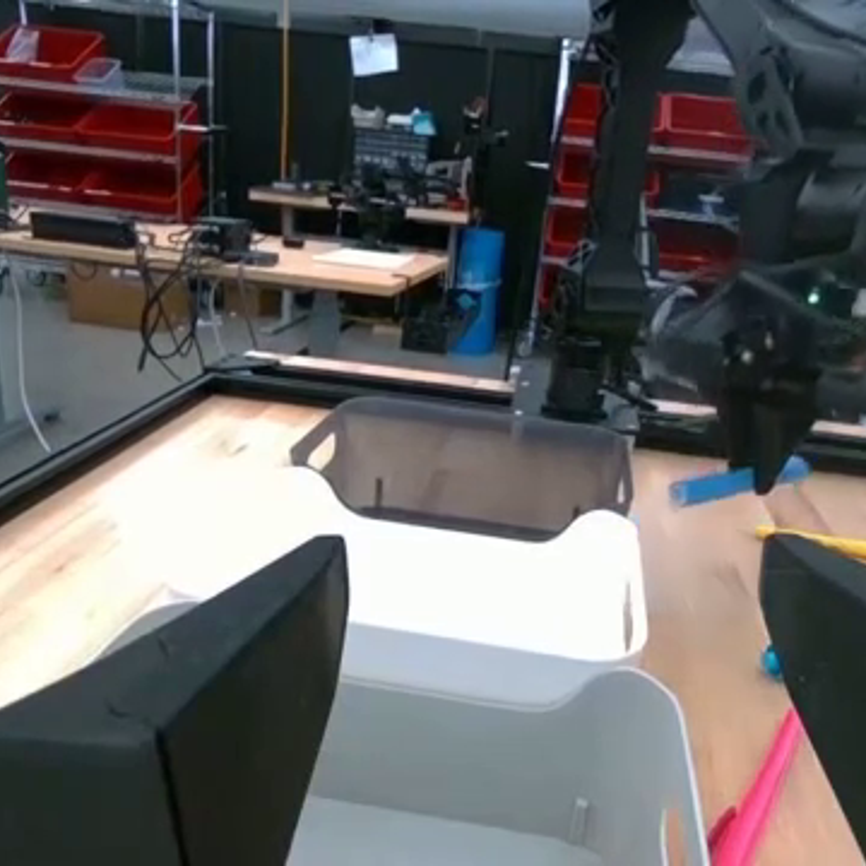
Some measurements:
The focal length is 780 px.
Is the blue marker seen at (x=708, y=489) to the gripper's left or to its right? Right.
Compute the distance along the gripper's forward axis from the finger tips to the blue marker seen at (x=708, y=489). (in centimetres) No need to be exact. 38 cm.
